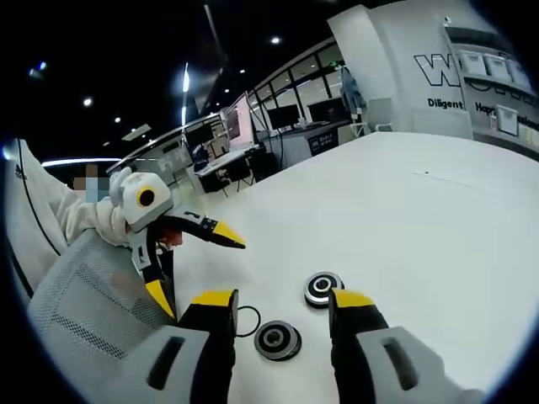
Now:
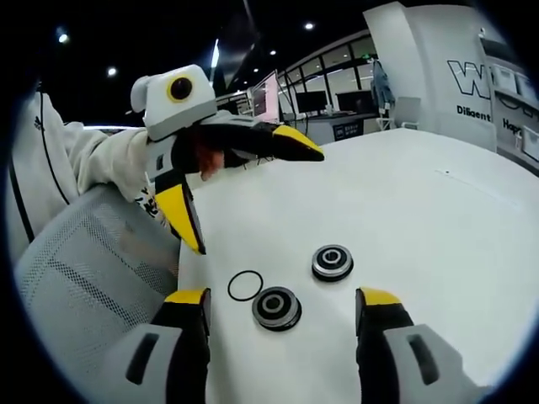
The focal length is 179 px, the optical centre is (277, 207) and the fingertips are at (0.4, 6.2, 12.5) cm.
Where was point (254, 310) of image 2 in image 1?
[256, 344]
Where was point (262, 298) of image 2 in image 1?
[262, 333]
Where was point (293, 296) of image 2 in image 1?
[291, 328]
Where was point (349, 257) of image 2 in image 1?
[338, 281]
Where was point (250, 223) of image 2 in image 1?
[240, 256]
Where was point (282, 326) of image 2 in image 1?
[284, 356]
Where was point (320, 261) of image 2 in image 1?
[312, 290]
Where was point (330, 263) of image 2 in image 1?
[321, 291]
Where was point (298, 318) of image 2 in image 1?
[299, 348]
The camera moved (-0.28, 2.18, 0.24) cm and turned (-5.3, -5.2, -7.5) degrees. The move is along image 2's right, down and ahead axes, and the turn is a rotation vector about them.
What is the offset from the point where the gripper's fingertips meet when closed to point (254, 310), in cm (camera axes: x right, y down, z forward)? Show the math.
In image 1: (256, 344)
Lens distortion: too large to triangulate
Estimated depth ≈ 13.9 cm
Right of the camera ≈ -2.0 cm
Down from the camera ≈ 9.2 cm
Offset = (right, down, depth) - fingertips = (-2.0, 9.2, 13.9) - (0.4, 6.2, 12.5) = (-2.4, 3.0, 1.4) cm
Between the fingers? no
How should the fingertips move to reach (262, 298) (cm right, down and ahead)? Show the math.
In image 1: (262, 333)
Lens distortion: too large to triangulate
Estimated depth ≈ 14.8 cm
Right of the camera ≈ -1.4 cm
Down from the camera ≈ 8.4 cm
Offset = (right, down, depth) - fingertips = (-1.4, 8.4, 14.8) - (0.4, 6.2, 12.5) = (-1.8, 2.2, 2.3) cm
Between the fingers? no
